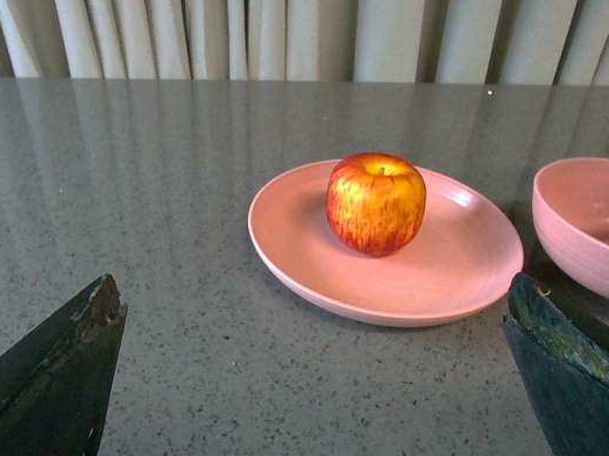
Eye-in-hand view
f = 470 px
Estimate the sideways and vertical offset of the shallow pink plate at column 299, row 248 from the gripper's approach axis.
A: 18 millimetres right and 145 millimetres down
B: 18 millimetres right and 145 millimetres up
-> A
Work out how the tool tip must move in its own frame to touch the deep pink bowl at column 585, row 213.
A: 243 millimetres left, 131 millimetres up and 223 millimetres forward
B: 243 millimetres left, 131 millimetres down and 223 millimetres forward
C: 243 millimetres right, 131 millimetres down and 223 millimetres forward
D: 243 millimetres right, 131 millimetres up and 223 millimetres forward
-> C
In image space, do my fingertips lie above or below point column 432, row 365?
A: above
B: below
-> A
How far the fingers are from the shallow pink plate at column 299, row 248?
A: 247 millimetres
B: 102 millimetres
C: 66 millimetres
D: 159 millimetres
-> A
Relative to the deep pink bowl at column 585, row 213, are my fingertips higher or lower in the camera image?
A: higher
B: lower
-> B
